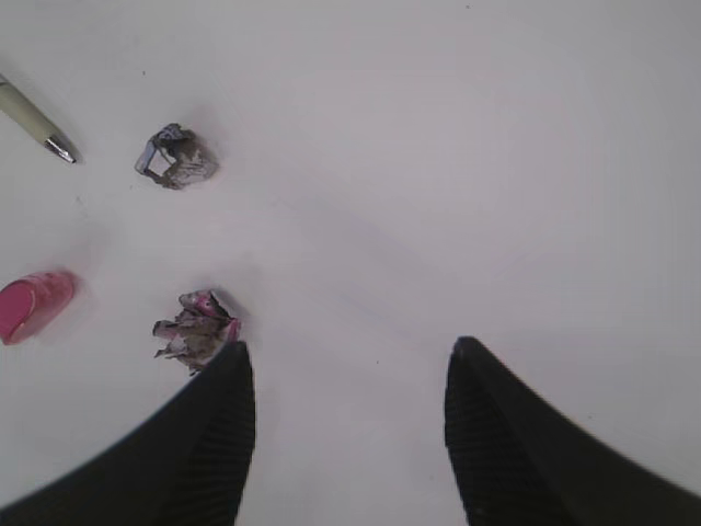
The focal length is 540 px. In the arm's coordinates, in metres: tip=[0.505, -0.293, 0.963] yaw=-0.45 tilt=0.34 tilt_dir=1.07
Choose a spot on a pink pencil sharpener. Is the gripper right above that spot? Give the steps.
Pink pencil sharpener: at (33, 300)
Going straight down, the gripper lands at: (335, 260)
Offset right in the picture ~ -0.144 m
Offset up in the picture ~ -0.014 m
Picture right, in the arm's axes = (cos(yaw), sin(yaw)) = (cos(-0.45), sin(-0.45)) = (0.900, -0.435)
Picture up, in the arm's axes = (-sin(yaw), cos(yaw)) = (0.435, 0.900)
Move = offset right * picture right + offset up * picture up = -0.144 * (0.900, -0.435) + (-0.014) * (0.435, 0.900) = (-0.136, 0.050) m
Target = tip + move = (0.505, -0.293) + (-0.136, 0.050) = (0.369, -0.243) m
Distance to move = sqrt((-0.136)**2 + 0.050**2) = 0.145 m
Lined up (within 0.02 m)? 0.145 >= 0.02, so no
